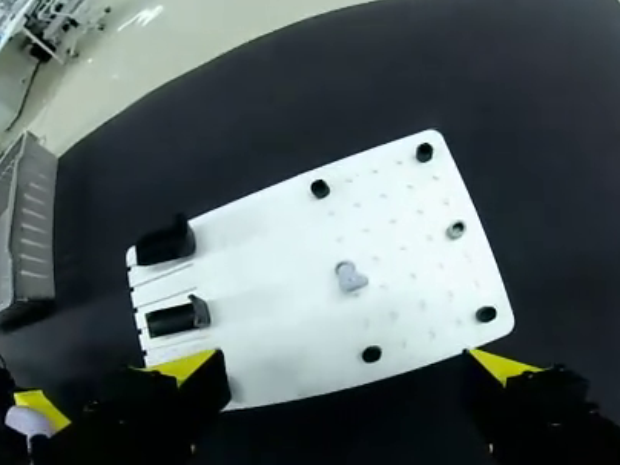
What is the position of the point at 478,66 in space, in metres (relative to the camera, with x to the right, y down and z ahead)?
(0.145, -0.152, 0.235)

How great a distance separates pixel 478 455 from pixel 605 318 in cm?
14.4

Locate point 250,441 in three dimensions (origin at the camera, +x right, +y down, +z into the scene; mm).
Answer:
(-52, 164, 217)

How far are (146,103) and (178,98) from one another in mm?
56

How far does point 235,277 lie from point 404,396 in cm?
15.1

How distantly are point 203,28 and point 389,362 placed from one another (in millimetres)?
408

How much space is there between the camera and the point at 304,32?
0.292m

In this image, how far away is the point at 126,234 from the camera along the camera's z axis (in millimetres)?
295

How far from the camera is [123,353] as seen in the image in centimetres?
26.8

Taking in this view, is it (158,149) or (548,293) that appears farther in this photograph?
(158,149)

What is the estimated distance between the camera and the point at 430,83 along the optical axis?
243 millimetres

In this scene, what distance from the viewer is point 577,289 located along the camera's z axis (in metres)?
0.176

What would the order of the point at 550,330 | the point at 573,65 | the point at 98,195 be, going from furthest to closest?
the point at 98,195, the point at 573,65, the point at 550,330

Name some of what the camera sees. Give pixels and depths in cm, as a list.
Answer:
- board [281, 286]: 23.2 cm
- loose grey earbud [352, 277]: 18.9 cm

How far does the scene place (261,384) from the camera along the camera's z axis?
8.68 inches

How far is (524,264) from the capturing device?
0.633 feet

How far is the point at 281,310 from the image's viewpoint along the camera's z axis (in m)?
0.228

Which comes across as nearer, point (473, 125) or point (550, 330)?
point (550, 330)
